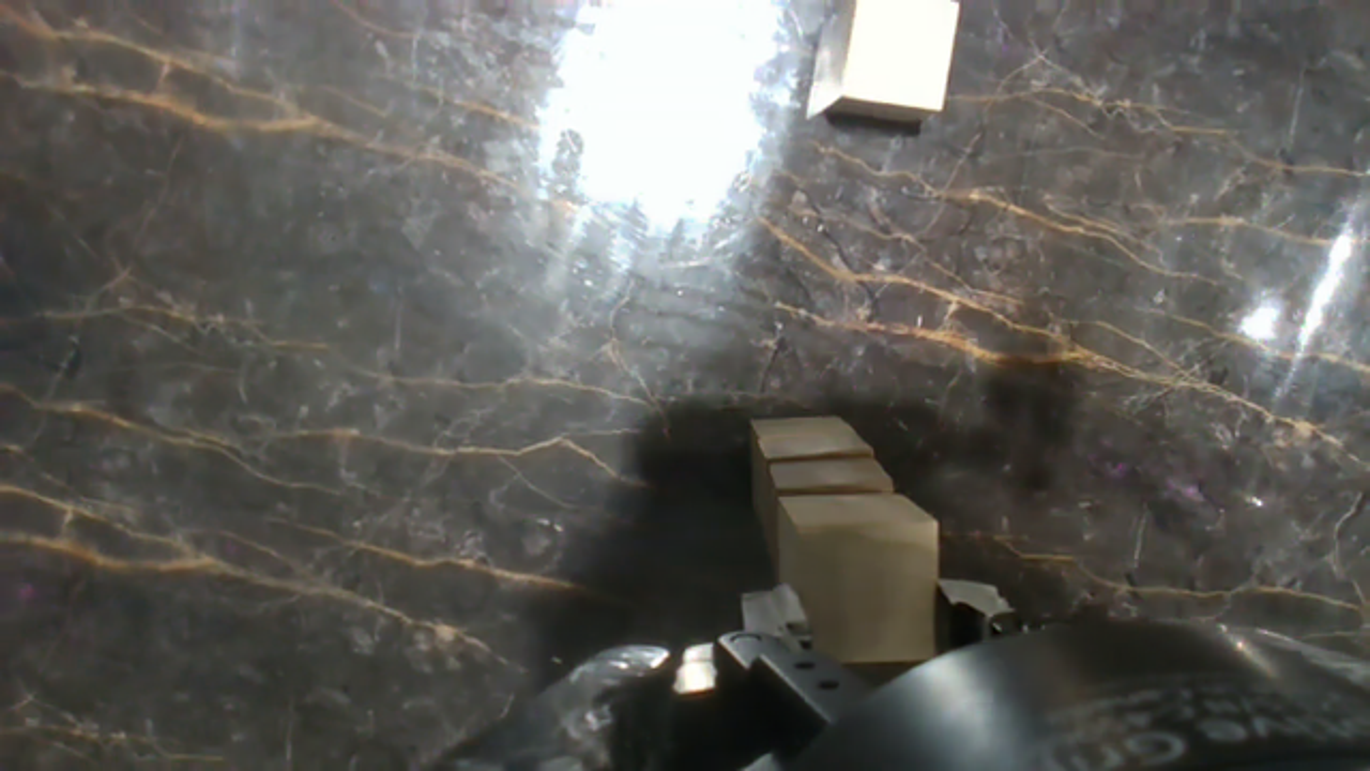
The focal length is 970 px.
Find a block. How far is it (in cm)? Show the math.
Position in the image: (853, 538)
Endpoints: (858, 495), (858, 662)
Size in pixels = 662 - 495 = 167 px
Actual size ≈ 3.5 cm
Depth = focal length × actual size / size in pixels = 970 × 3.5 / 167 = 20.3 cm
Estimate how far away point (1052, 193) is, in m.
0.313
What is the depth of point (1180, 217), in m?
0.316
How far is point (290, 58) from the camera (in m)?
0.299
